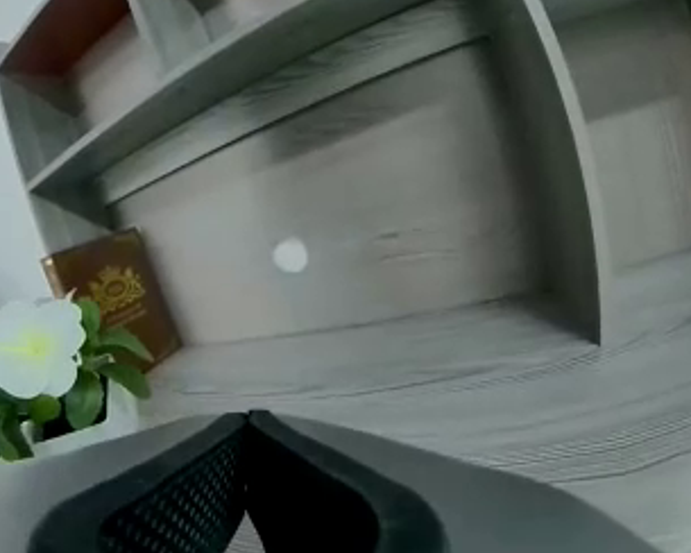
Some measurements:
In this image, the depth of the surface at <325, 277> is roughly 446 mm.
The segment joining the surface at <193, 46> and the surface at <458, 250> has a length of 387 mm.
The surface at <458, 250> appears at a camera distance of 402 mm.
